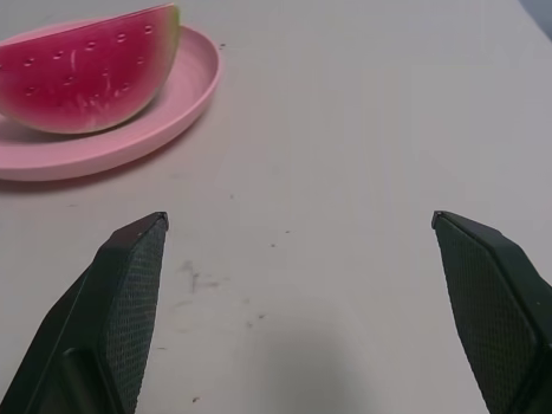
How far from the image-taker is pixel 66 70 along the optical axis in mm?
247

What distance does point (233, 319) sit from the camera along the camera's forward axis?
0.20 metres

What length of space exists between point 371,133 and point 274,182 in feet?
0.24

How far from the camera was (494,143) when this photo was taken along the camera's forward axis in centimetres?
27.7

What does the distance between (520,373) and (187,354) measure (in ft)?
0.44

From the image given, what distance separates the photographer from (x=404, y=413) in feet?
0.56

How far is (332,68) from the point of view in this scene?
33.8cm

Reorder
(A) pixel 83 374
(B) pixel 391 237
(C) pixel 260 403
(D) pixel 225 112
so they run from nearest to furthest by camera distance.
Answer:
(A) pixel 83 374 → (C) pixel 260 403 → (B) pixel 391 237 → (D) pixel 225 112

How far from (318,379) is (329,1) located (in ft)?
1.13

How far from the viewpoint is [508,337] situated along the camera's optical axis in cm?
8.9

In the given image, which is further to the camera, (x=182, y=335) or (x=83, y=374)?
(x=182, y=335)

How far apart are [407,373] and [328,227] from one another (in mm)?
79

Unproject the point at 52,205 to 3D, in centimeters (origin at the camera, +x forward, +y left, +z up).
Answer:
(24.9, 12.2, 0.1)

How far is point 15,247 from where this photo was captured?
22.9 centimetres

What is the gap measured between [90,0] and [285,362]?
0.41 meters

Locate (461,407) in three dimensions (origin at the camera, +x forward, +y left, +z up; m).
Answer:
(0.173, -0.068, -0.074)

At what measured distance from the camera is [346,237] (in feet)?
0.76

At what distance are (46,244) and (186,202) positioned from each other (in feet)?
0.24

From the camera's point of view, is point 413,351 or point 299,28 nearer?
point 413,351

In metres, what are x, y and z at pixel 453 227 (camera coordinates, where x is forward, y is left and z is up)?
(0.117, -0.044, -0.005)

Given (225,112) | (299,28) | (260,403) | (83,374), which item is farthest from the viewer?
(299,28)

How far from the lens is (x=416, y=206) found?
9.59 inches

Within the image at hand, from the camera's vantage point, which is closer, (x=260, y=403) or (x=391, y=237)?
(x=260, y=403)
